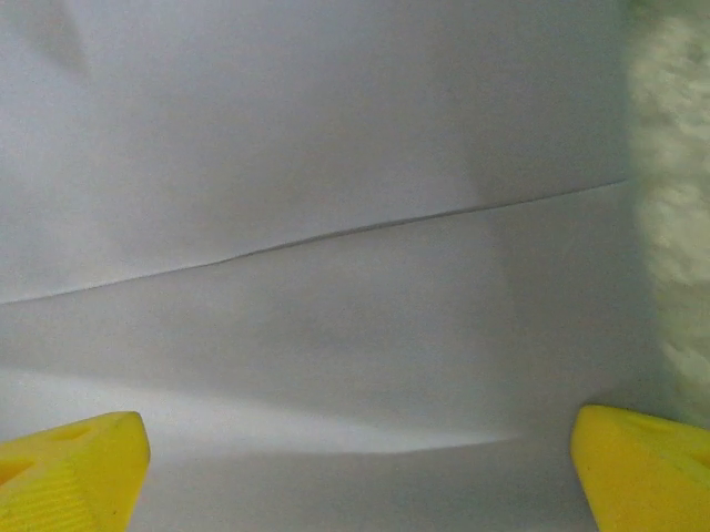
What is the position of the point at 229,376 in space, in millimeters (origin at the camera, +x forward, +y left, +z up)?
(131, 39, -33)

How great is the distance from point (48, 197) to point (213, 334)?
0.08 metres

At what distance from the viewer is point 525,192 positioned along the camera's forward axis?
0.09m

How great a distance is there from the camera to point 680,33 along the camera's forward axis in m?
0.08

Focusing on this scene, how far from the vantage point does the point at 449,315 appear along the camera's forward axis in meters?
0.10

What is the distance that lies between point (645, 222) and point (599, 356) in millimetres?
30

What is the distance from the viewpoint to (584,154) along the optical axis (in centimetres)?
8.7

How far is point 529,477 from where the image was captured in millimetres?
103

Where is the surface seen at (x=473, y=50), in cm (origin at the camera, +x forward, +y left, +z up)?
(9.1, -2.5, 4.6)

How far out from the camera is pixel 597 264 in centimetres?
9.0

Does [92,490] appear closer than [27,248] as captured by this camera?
Yes

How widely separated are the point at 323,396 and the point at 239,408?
0.098ft

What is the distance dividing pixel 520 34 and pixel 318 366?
0.09 meters

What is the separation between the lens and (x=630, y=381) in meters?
0.09

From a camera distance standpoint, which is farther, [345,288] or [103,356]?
[103,356]

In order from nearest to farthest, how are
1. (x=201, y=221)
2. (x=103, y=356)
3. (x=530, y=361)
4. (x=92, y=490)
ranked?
1. (x=92, y=490)
2. (x=530, y=361)
3. (x=201, y=221)
4. (x=103, y=356)

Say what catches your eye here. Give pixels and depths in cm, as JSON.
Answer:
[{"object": "fuzzy off-white desk", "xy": [672, 200], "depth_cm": 8.3}]

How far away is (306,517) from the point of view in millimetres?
129
